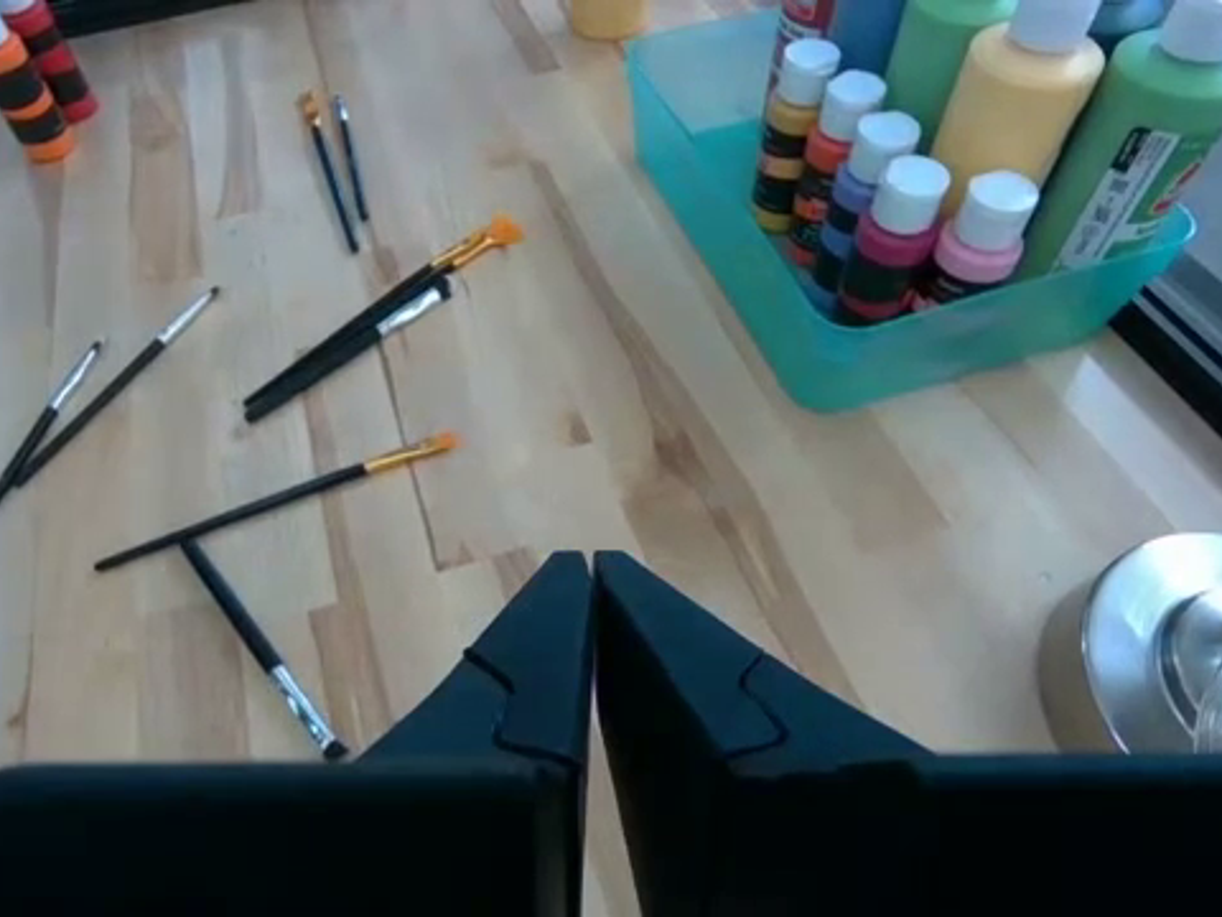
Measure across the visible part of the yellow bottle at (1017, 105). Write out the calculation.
Real size ≈ 4.7 cm
Edges: (960, 76), (1067, 130)
Size in the image = √((1067 - 960)² + (130 - 76)²) = 120 px
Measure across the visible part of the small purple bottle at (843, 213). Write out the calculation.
Real size ≈ 8.5 cm
Edges: (812, 273), (897, 113)
Size in the image = √((897 - 812)² + (273 - 113)²) = 181 px
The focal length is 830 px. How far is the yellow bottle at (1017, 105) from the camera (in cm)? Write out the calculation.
Depth = focal length · real size / size in the image = 830 · 4.7 / 120 = 32.5 cm
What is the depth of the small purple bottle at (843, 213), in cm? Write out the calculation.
Depth = focal length · real size / size in the image = 830 · 8.5 / 181 = 39.0 cm
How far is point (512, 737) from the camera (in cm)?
6.1
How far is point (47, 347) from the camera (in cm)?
45.5
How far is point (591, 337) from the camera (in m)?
0.433
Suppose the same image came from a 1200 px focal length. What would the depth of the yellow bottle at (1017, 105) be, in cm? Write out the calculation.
Depth = focal length · real size / size in the image = 1200 · 4.7 / 120 = 47.0 cm
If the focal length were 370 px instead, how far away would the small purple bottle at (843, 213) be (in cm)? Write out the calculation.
Depth = focal length · real size / size in the image = 370 · 8.5 / 181 = 17.4 cm
